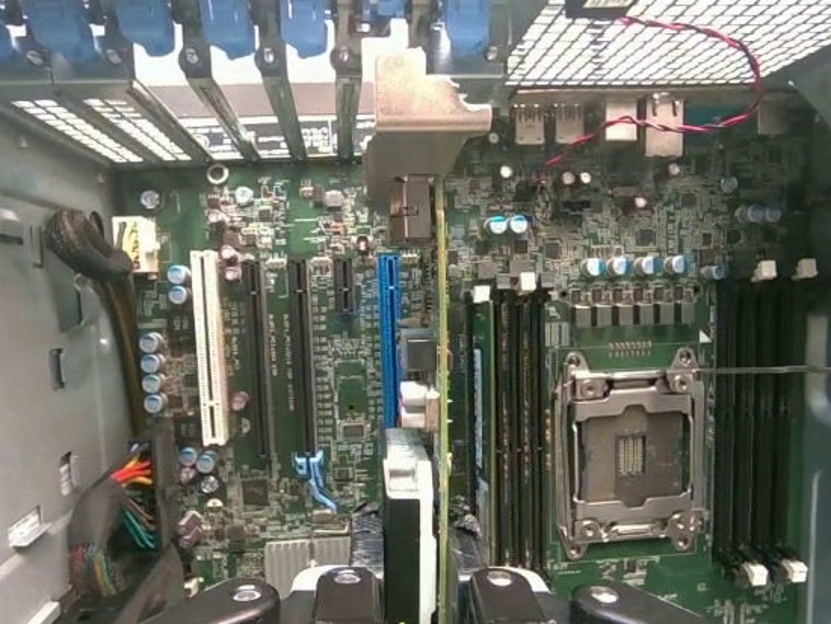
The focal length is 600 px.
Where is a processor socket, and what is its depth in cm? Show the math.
Position in the image: (629, 441)
Edges: (627, 372), (633, 538)
Size in the image = sqrt((633 - 627)^2 + (538 - 372)^2) = 166 px
Actual size: about 8.2 cm
Depth = focal length * actual size / size in the image = 600 * 8.2 / 166 = 29.6 cm
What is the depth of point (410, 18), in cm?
15.9
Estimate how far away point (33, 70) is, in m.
0.155
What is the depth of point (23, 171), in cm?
19.2
